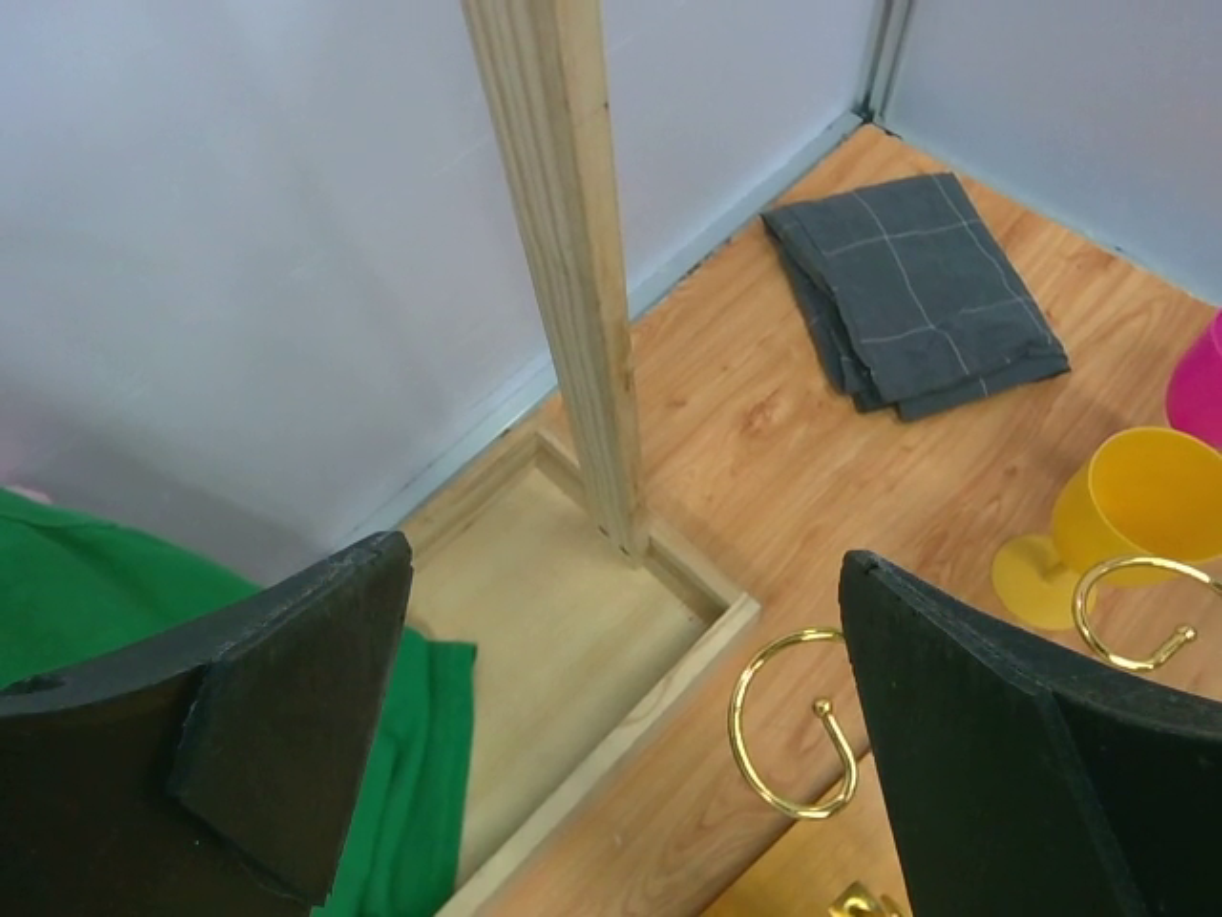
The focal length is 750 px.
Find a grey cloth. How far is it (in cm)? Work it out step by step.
Location: (923, 316)
Edges: (812, 334), (1003, 256)
Apparent span = sqrt((1003 - 812)**2 + (334 - 256)**2) = 206 px
True span ~ 19.5 cm
Distance from the camera = focal length * true span / apparent span = 750 * 19.5 / 206 = 71.0 cm
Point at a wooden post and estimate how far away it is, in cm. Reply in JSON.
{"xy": [537, 46], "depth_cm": 20.9}
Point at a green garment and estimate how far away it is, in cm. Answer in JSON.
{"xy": [90, 587], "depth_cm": 33.1}
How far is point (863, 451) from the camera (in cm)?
62.1
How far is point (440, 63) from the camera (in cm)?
42.6
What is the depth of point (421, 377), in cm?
58.4
